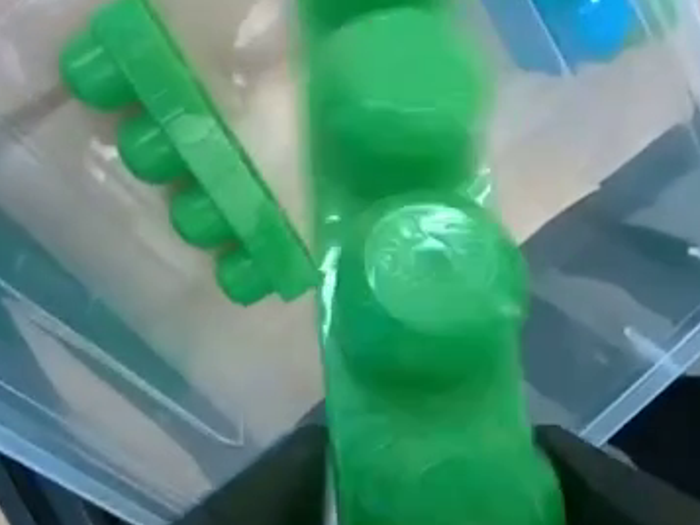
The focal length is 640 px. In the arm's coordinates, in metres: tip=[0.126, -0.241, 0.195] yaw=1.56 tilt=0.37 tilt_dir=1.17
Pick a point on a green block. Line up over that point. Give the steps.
Green block: at (422, 381)
Where the gripper would land: (435, 456)
Gap right in the image ≈ -0.009 m
Gap up in the image ≈ 0.024 m
Image right, in the arm's axes = (cos(yaw), sin(yaw)) = (cos(1.56), sin(1.56)) = (0.011, 1.000)
Image up, in the arm's axes = (-sin(yaw), cos(yaw)) = (-1.000, 0.011)
Move = gap right × image right + gap up × image up = -0.009 × (0.011, 1.000) + 0.024 × (-1.000, 0.011) = (-0.024, -0.009) m
New position = tip + move = (0.126, -0.241) + (-0.024, -0.009) = (0.102, -0.250) m
Length of the move = √((-0.024)² + (-0.009)²) = 0.026 m
Lined up to begin with (within 0.02 m)? 0.026 ≥ 0.02, so no
